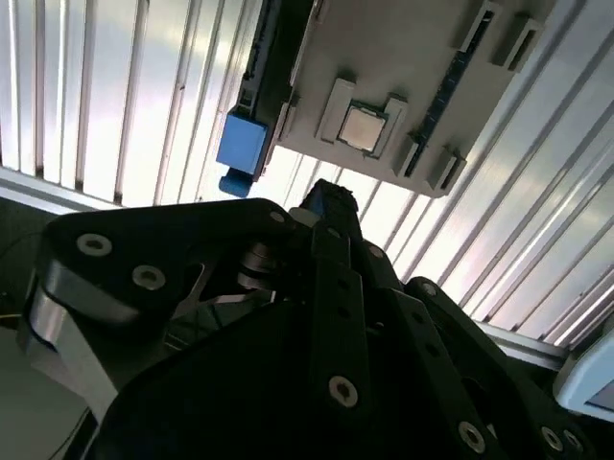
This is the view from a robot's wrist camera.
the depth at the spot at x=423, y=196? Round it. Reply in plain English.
Around 15in.
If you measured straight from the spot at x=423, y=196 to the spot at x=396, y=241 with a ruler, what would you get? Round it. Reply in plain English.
Around 2in, point to point.
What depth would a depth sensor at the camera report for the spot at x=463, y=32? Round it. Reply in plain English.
The spot at x=463, y=32 sits about 11in away.
